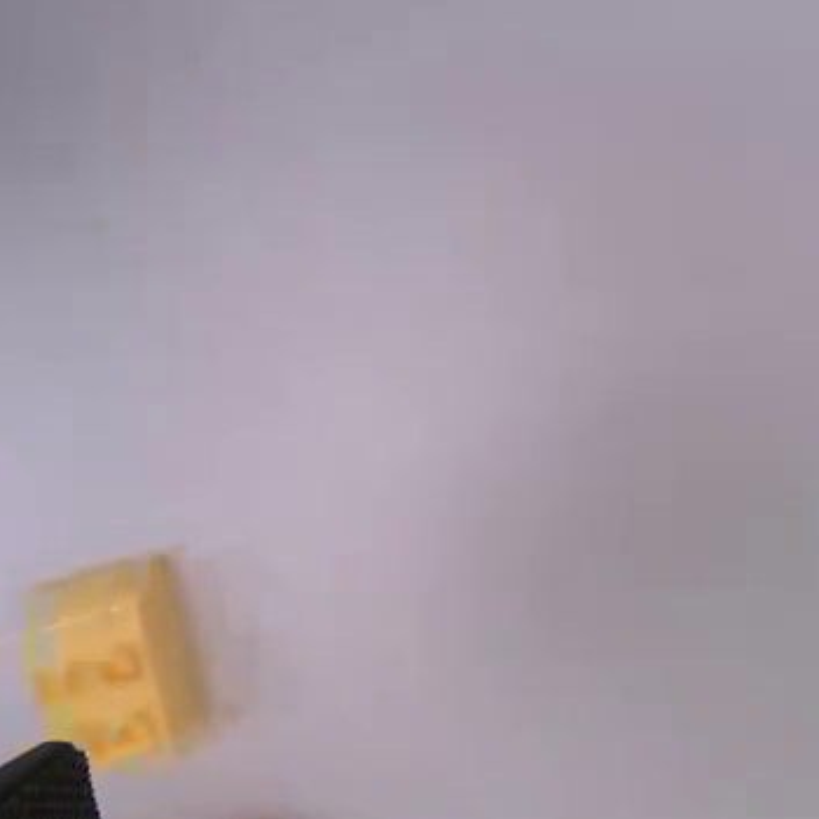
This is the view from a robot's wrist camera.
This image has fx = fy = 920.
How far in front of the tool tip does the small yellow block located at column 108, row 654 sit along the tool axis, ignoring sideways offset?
10.6 centimetres
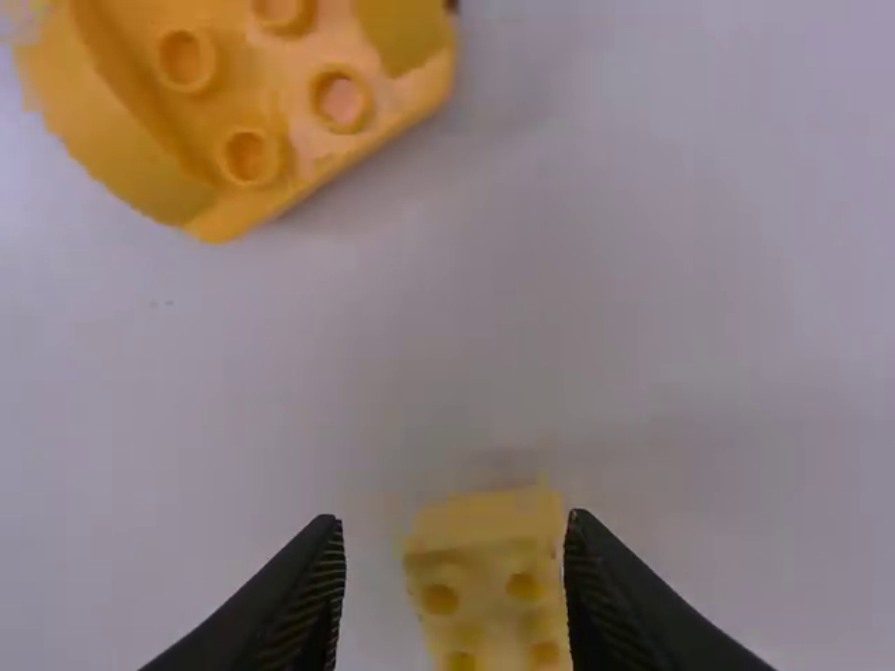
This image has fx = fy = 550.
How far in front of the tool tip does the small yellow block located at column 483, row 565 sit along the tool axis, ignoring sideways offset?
0.5 centimetres
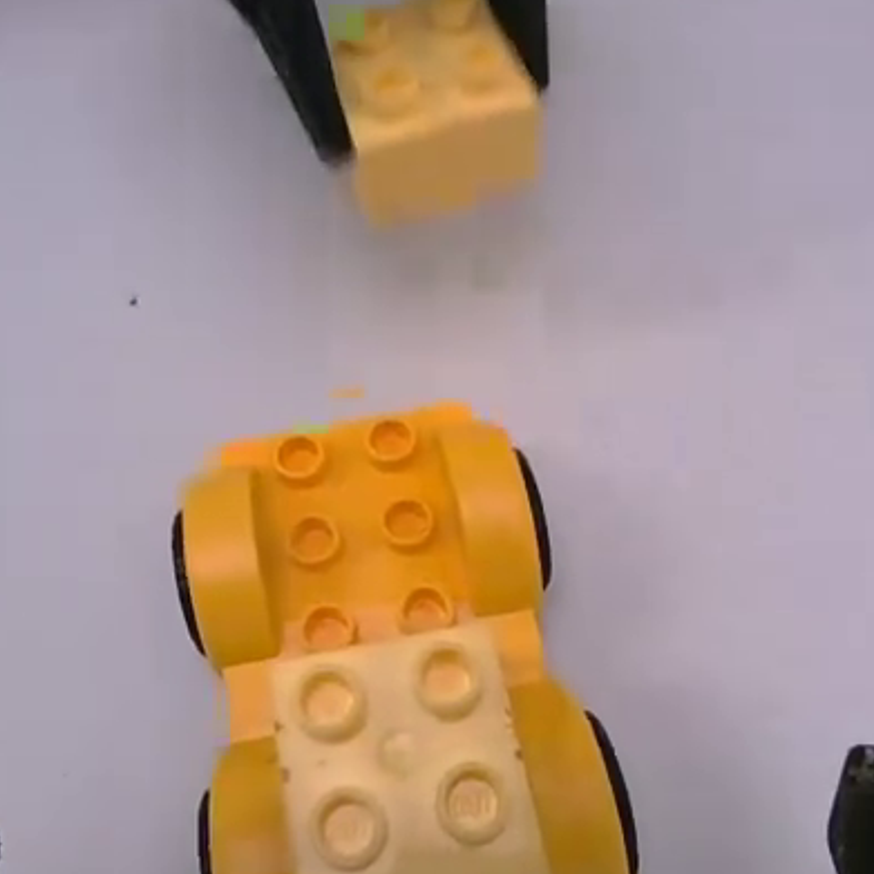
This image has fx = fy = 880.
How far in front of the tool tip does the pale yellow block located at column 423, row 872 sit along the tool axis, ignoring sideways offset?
0.6 centimetres
